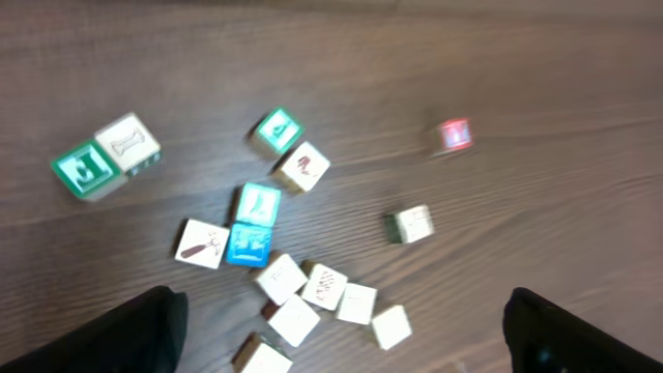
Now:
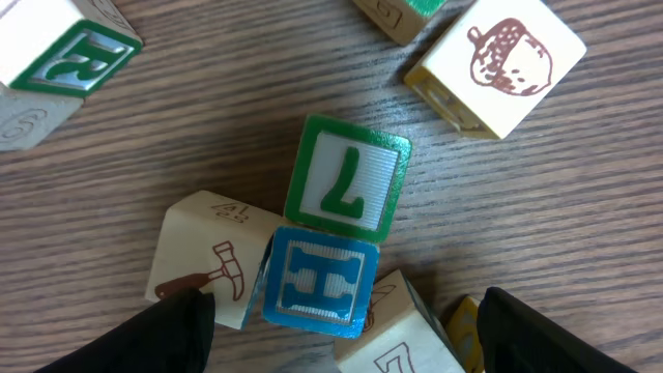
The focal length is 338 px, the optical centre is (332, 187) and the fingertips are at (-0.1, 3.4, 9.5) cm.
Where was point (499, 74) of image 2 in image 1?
[305, 171]
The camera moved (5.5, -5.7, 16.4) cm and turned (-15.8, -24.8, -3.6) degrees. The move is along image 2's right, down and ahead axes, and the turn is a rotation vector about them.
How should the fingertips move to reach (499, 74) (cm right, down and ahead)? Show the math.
In image 1: (305, 171)
Lens distortion: small, but the point shifts too little to triangulate reliably
Estimated depth ≈ 8.6 cm
Right of the camera = (x - centre x) × depth / focal length = (499 - 332) × 8.6 / 338 = 4.2 cm
Down from the camera = (y - centre y) × depth / focal length = (74 - 187) × 8.6 / 338 = -2.9 cm
Offset = (right, down, depth) - fingertips = (4.2, -2.9, 8.6) - (-0.1, 3.4, 9.5) = (4.3, -6.3, -0.9) cm
Between the fingers? no
